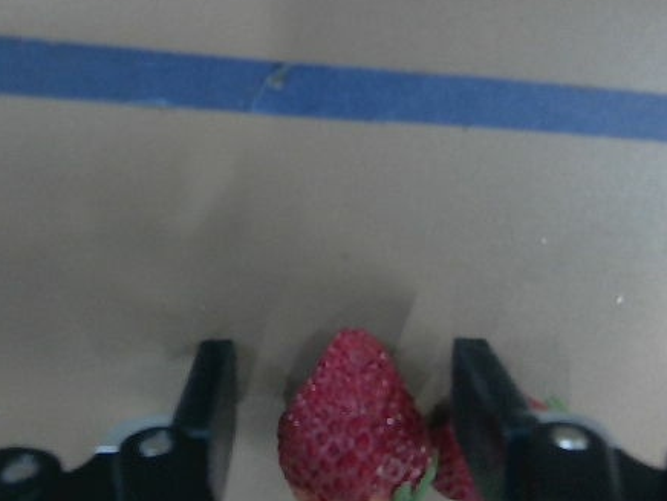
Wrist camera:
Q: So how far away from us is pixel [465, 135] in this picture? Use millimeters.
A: 139 millimeters
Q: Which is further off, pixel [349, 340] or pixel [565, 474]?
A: Pixel [349, 340]
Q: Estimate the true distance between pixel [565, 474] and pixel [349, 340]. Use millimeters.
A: 59 millimeters
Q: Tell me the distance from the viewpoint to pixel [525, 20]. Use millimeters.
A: 130 millimeters
